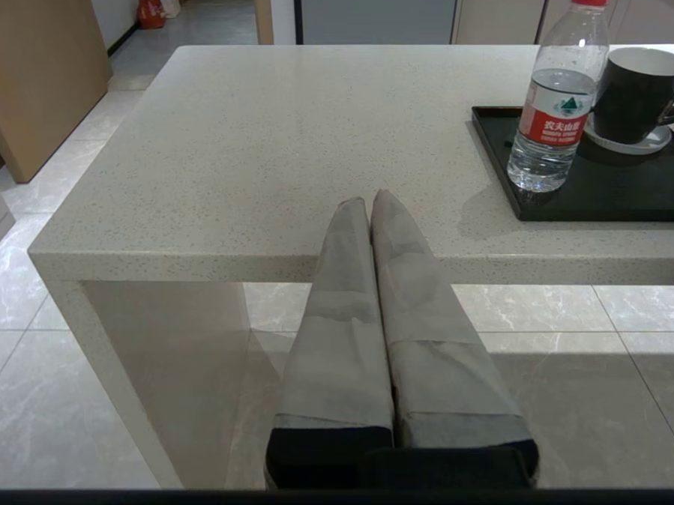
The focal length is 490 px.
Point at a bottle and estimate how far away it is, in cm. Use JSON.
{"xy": [571, 56], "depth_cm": 45.2}
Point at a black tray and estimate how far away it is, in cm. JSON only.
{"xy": [621, 187], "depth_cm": 55.9}
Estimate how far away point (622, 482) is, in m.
1.135
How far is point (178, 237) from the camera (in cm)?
49.1
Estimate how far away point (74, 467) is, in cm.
120.0
